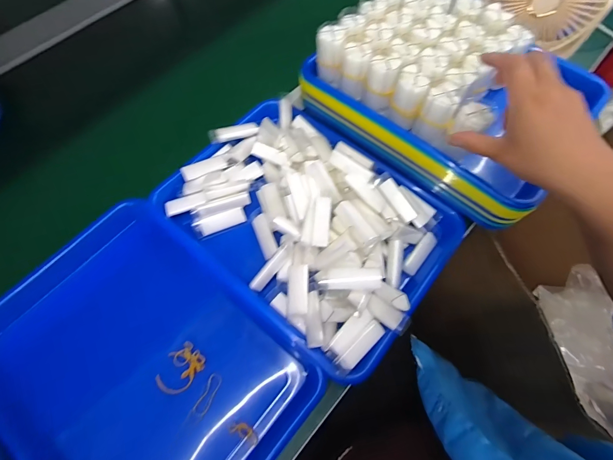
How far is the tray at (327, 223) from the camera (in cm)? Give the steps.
Edge pixels: (176, 172), (401, 329)
True size: about 33.1 cm
Size in pixels = sqrt((401 - 176)^2 + (329 - 172)^2) = 274 px
Focal length: about 320 px
Distance = focal length * true size / size in pixels = 320 * 33.1 / 274 = 38.7 cm
